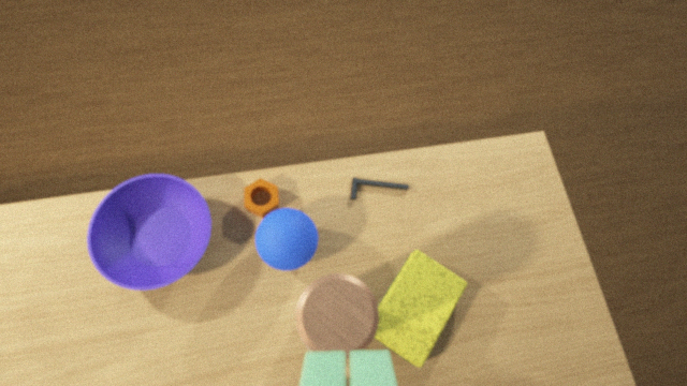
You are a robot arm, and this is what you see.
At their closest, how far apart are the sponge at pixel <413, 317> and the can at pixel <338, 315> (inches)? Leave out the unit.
0.2
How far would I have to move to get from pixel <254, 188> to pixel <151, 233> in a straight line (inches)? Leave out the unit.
4.2
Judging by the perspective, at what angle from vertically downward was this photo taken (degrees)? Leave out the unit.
19
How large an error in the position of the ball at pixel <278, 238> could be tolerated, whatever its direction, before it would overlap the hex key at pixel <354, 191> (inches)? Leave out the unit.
2.1
